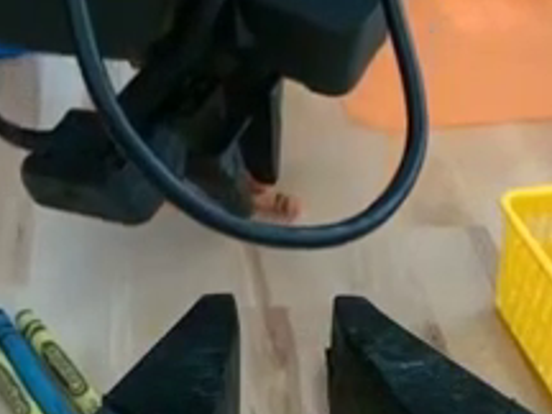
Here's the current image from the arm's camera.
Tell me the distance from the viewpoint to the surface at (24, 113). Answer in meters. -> 0.434 m
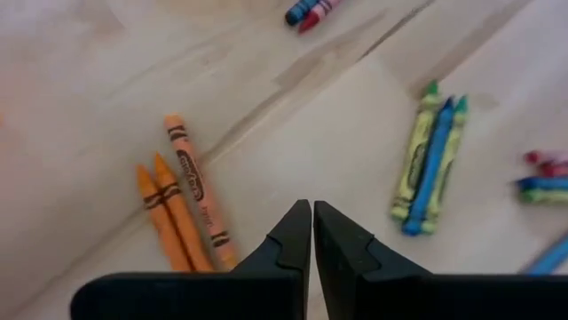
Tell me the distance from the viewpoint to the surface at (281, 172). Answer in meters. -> 0.166 m
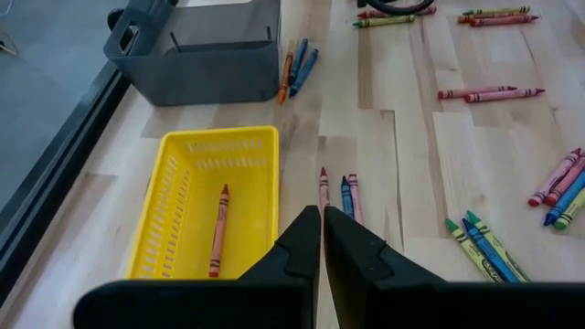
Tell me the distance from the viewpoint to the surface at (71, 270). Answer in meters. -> 0.281 m
